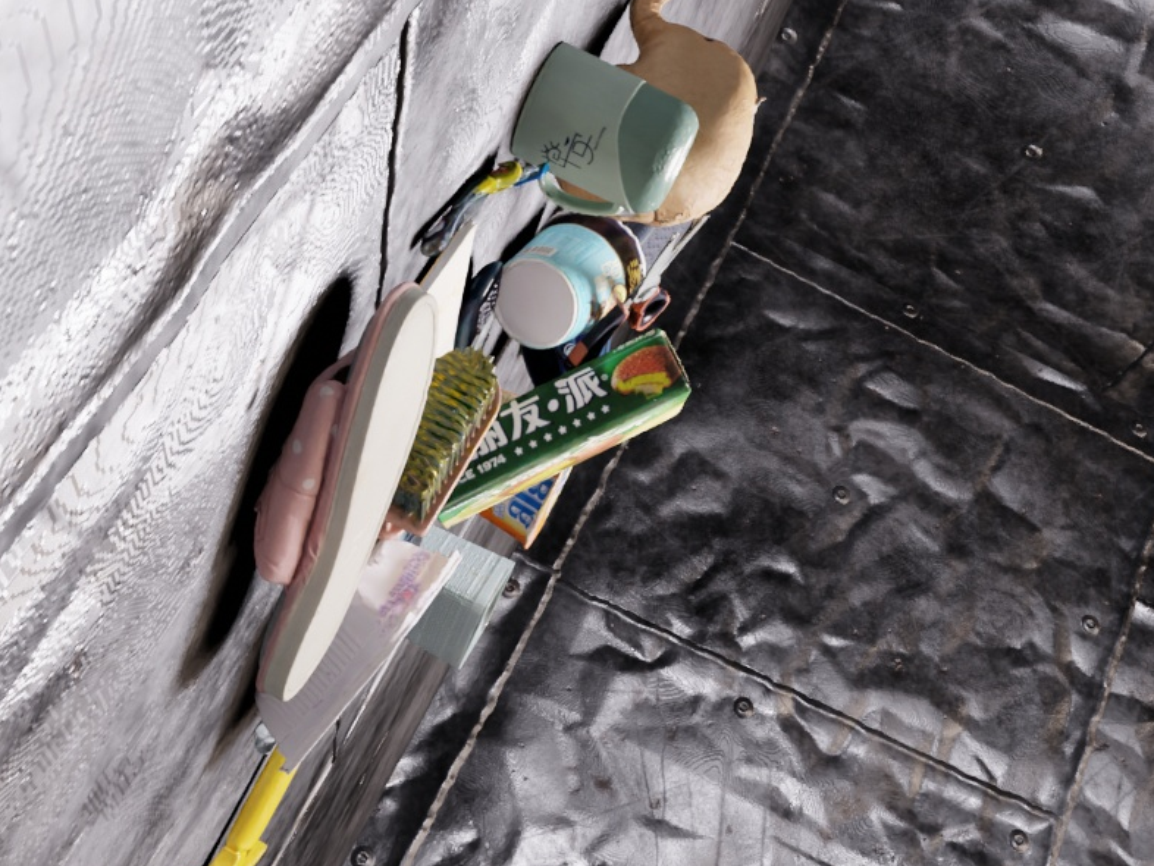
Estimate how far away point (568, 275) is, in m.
1.08
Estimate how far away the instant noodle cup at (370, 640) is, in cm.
98.3
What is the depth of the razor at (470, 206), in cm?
83.2
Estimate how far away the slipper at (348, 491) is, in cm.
74.4
